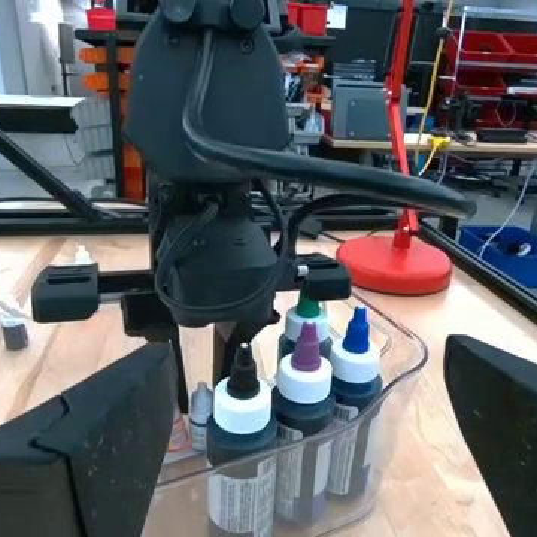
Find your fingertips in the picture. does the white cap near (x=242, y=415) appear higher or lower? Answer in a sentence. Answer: The white cap near (x=242, y=415) is lower in the picture.
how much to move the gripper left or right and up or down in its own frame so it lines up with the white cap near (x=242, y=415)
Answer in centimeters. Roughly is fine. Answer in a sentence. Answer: The alignment correction needed for the white cap near (x=242, y=415) in the gripper's frame is 2 cm to the left and 8 cm down.
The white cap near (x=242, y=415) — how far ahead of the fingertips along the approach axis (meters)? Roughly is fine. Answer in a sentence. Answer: For the fingertips to be even with the white cap near (x=242, y=415), the arm must advance 0.09 m.
